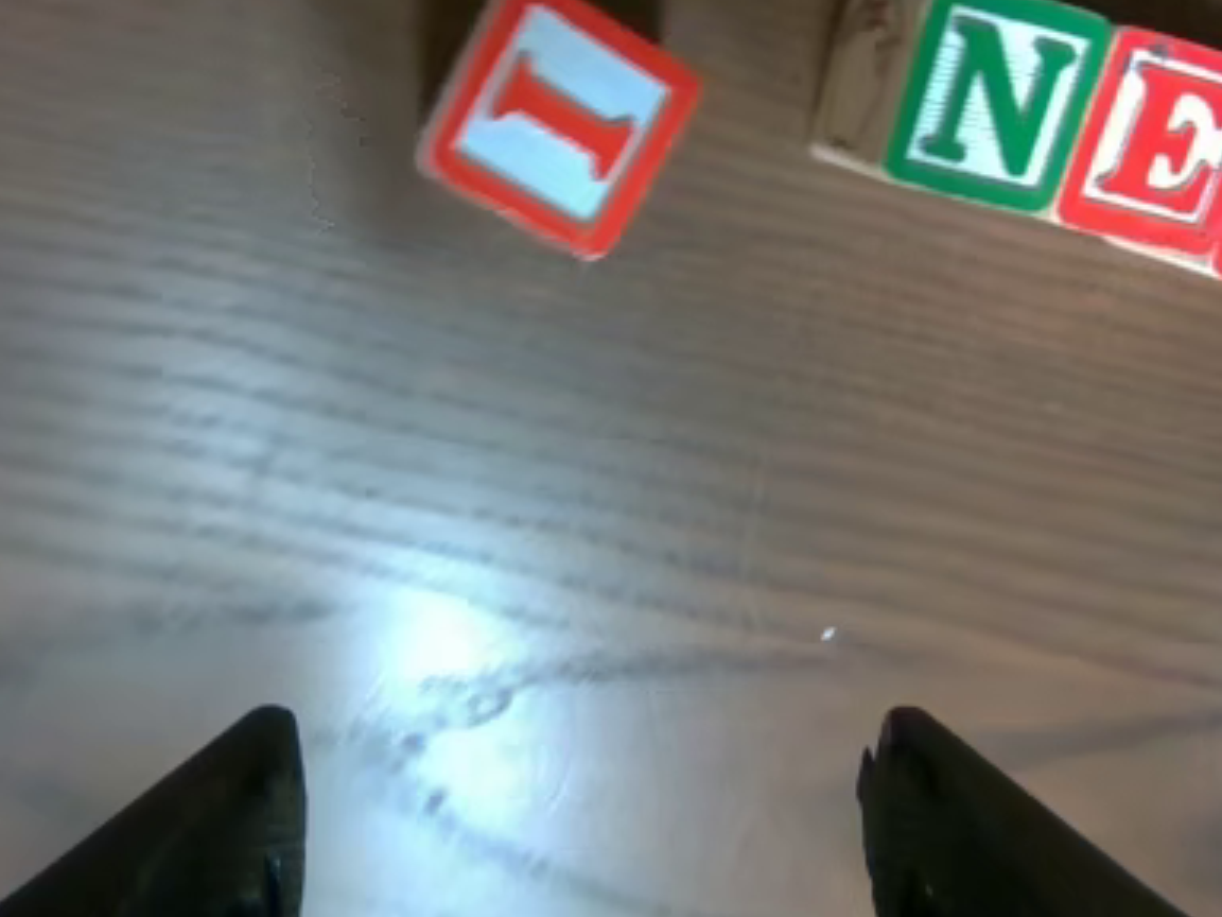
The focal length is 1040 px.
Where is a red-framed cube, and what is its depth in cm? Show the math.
Position in the image: (564, 103)
Opposite edges: (459, 60), (655, 172)
Apparent span = √((655 − 459)² + (172 − 60)²) = 226 px
Actual span ≈ 3.1 cm
Distance = focal length × actual span ÷ apparent span = 1040 × 3.1 ÷ 226 = 14.3 cm
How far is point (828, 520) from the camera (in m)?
0.208
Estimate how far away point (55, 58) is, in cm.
15.9
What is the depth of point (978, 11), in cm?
14.7
